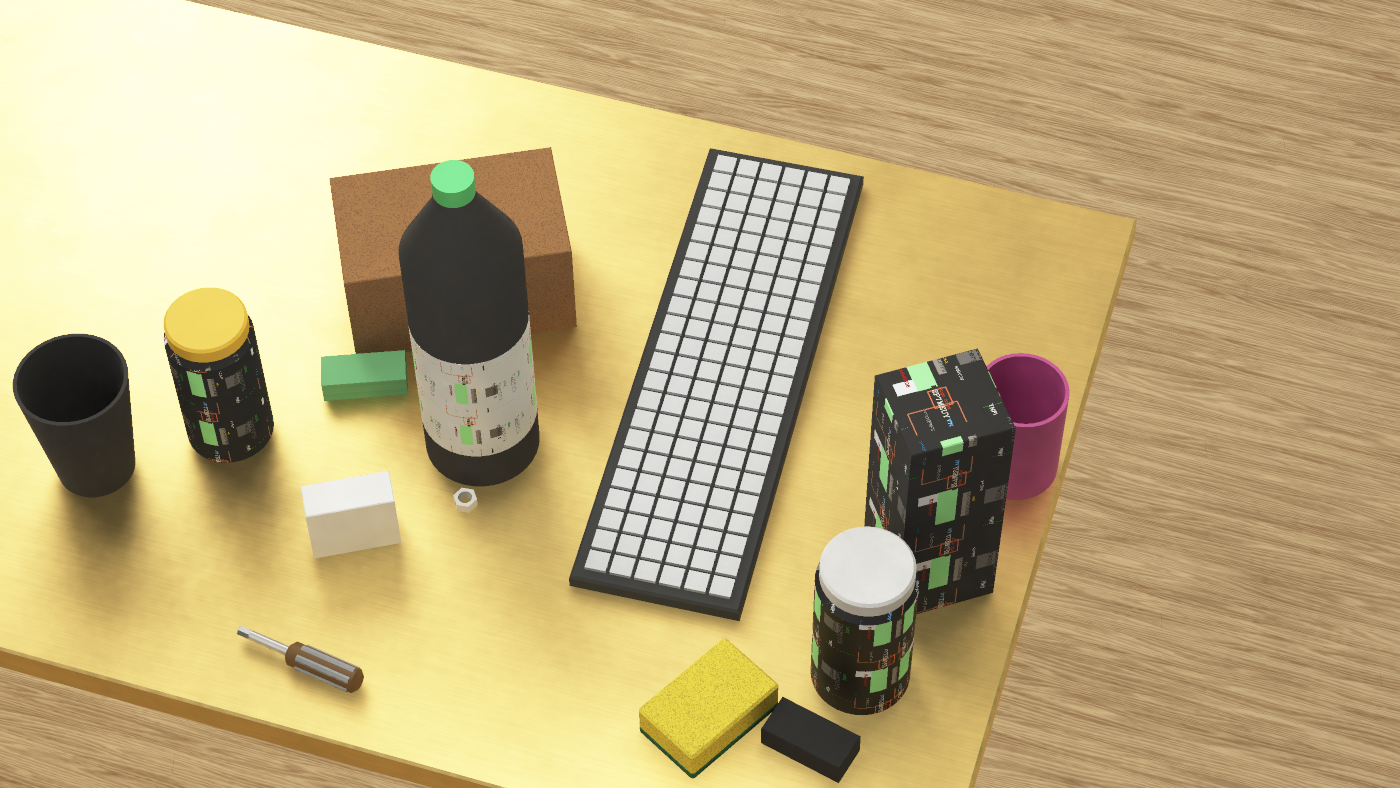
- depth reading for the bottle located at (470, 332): 2.06 m
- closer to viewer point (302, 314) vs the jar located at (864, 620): The jar located at (864, 620)
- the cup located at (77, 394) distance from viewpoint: 2.21 m
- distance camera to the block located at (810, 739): 2.06 m
